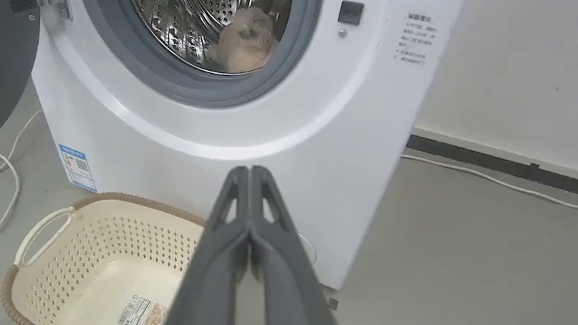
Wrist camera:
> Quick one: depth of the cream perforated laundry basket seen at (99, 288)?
About 59 cm.
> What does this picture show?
A gripper points down in front of an open white front-loading washing machine with something inside its drum, next to a cream basket on the floor.
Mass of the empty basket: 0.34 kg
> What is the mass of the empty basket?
0.34 kg
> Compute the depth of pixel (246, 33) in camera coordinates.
About 57 cm.
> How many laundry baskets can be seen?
One
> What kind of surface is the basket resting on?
It is resting on a plain grey floor.
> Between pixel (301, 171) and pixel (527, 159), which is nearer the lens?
Pixel (301, 171).
